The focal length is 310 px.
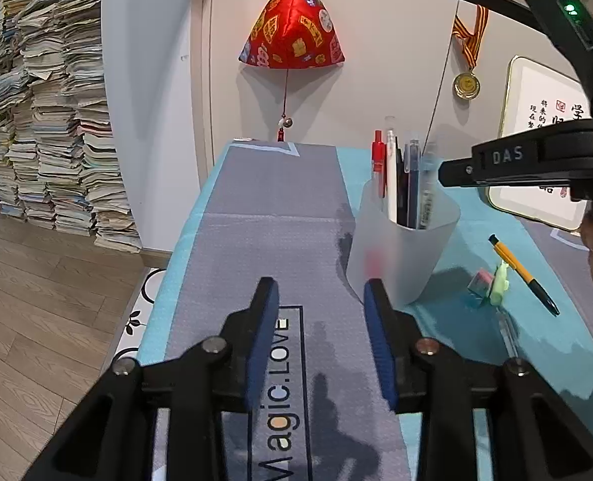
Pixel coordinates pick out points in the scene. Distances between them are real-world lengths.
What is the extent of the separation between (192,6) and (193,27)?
0.152ft

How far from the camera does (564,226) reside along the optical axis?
0.35 metres

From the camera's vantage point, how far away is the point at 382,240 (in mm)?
208

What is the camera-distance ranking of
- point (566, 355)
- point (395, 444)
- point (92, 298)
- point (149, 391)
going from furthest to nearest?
point (92, 298) → point (566, 355) → point (395, 444) → point (149, 391)

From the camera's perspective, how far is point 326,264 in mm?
290

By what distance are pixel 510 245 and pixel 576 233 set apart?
0.18m

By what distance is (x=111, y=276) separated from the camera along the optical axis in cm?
88.8

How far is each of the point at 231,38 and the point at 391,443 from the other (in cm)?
69.8

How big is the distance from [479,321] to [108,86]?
2.616 ft

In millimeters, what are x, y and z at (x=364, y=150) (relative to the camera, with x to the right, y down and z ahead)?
(109, -145, 476)

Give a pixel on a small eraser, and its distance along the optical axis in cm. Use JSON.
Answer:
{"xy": [480, 290], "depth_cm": 25.5}

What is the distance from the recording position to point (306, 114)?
2.131 feet

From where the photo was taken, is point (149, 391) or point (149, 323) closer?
point (149, 391)

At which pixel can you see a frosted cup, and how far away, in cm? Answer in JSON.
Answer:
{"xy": [399, 254], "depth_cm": 20.5}

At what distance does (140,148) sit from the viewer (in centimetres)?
65.7

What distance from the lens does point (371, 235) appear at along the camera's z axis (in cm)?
21.5

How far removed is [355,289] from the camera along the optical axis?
10.33 inches

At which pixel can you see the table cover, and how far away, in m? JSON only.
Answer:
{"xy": [243, 244], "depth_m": 0.303}

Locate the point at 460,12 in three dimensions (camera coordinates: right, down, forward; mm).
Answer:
(341, -480, 448)

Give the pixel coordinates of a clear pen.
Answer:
(507, 331)

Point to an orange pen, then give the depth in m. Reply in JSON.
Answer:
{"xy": [522, 274], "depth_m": 0.281}

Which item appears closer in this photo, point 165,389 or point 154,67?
point 165,389
